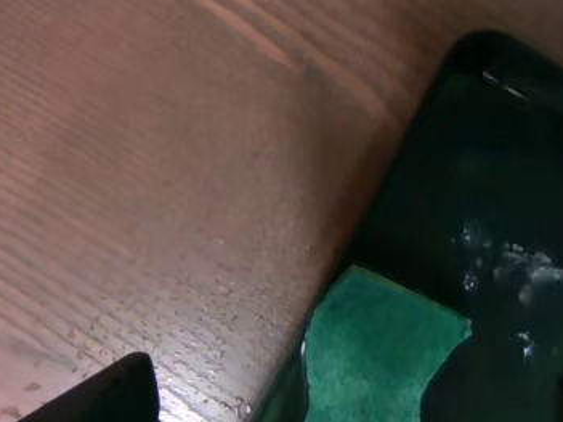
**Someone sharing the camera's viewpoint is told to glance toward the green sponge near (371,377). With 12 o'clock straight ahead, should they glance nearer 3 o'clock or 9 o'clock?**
3 o'clock.

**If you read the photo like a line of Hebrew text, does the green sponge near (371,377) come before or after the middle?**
Before.

